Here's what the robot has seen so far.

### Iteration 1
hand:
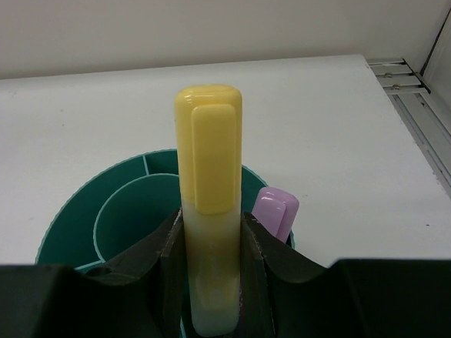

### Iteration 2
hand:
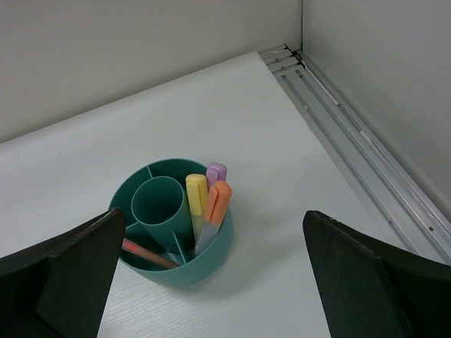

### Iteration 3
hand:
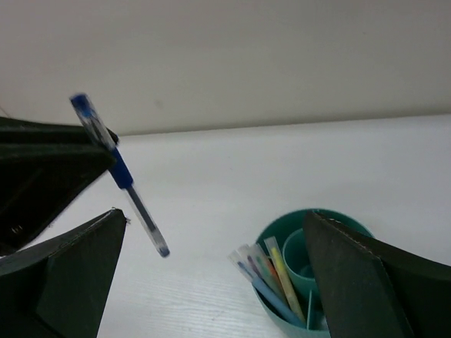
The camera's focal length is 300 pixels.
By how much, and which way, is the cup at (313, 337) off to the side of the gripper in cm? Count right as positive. +10.4
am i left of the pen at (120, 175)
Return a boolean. False
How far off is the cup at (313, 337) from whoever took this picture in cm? 30.7
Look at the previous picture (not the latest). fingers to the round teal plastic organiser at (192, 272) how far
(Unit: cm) 20.5
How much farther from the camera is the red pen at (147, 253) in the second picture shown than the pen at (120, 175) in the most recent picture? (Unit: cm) 16.9
